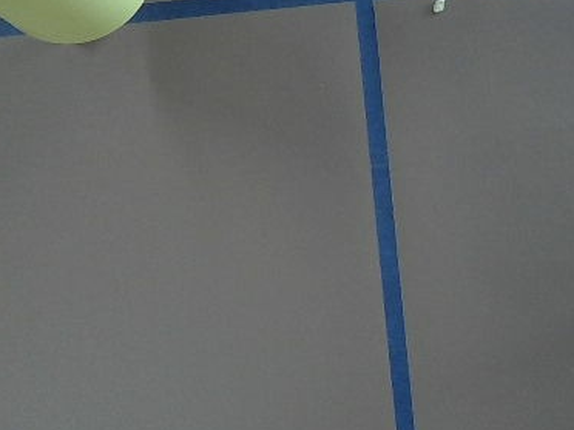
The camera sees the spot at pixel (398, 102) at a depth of 37.3 centimeters.
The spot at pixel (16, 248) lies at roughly 39.3 centimeters from the camera.
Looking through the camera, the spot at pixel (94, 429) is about 39.8 centimeters away.
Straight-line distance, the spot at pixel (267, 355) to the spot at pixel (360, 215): 9.0 centimeters.
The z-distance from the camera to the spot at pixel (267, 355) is 38.9 centimeters.
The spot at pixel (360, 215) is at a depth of 37.9 centimeters.
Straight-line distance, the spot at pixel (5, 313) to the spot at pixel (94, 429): 7.8 centimeters.
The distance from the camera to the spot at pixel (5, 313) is 39.7 centimeters.
